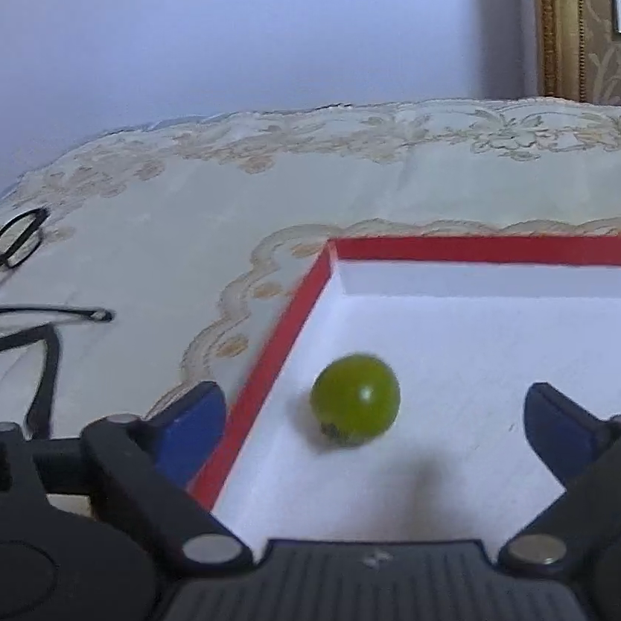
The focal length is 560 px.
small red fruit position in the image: no small red fruit visible
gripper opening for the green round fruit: 3.5 centimetres
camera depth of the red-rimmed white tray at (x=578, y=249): 26.9 centimetres
